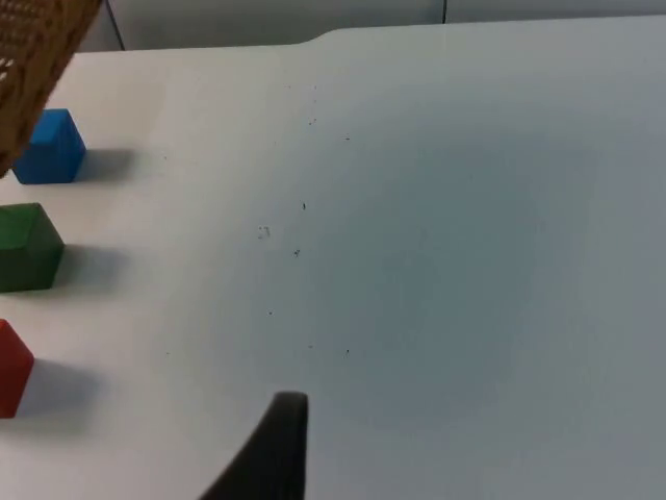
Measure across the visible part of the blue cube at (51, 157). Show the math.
True span ≈ 6.8 cm
Edge pixels: (37, 184), (73, 120)
Span in pixels = √((73 - 37)² + (184 - 120)²) = 73 px
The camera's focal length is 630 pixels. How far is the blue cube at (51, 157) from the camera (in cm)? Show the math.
Depth = focal length × true span / span in pixels = 630 × 6.8 / 73 = 58.7 cm
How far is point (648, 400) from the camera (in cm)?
42.2
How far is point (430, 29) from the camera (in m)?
0.743
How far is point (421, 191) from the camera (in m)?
0.567
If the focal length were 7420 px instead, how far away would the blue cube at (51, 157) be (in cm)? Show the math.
Depth = focal length × true span / span in pixels = 7420 × 6.8 / 73 = 691.2 cm
